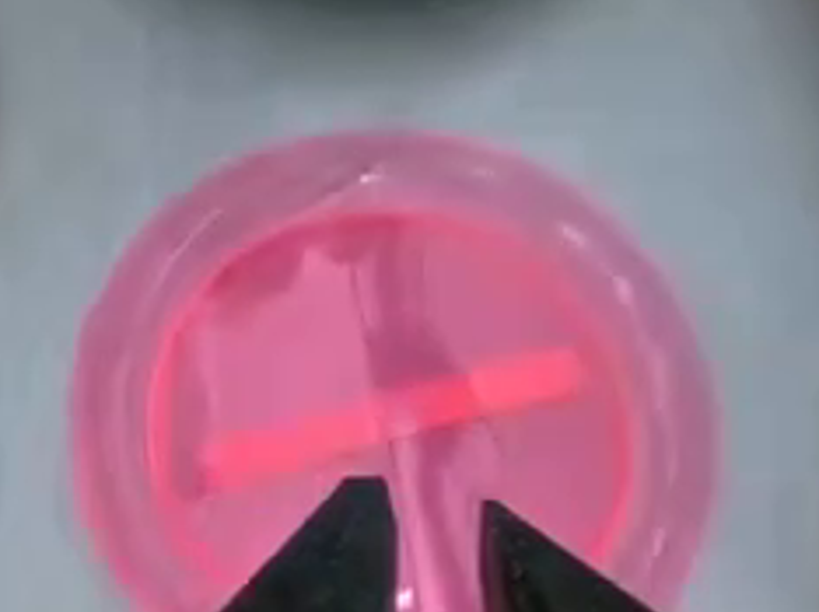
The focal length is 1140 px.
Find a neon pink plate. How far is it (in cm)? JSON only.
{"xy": [379, 312], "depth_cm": 29.0}
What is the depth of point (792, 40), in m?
0.34
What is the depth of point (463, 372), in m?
0.28
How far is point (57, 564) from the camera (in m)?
0.26
